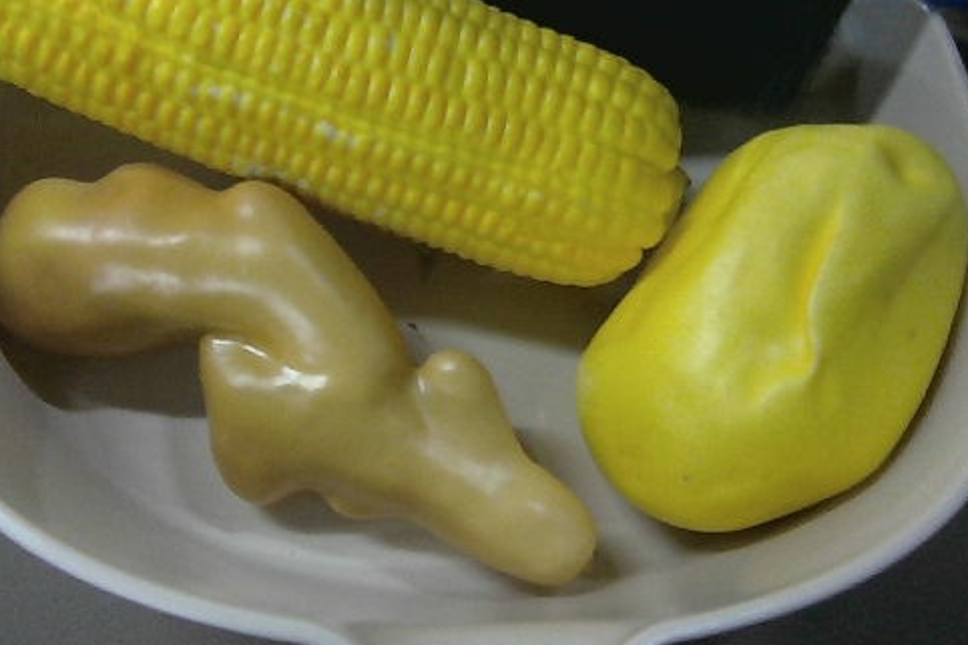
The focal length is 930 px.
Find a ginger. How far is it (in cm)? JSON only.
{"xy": [131, 260], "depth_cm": 17.6}
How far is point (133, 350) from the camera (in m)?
0.19
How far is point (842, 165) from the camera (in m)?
0.17
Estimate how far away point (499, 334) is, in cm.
21.4
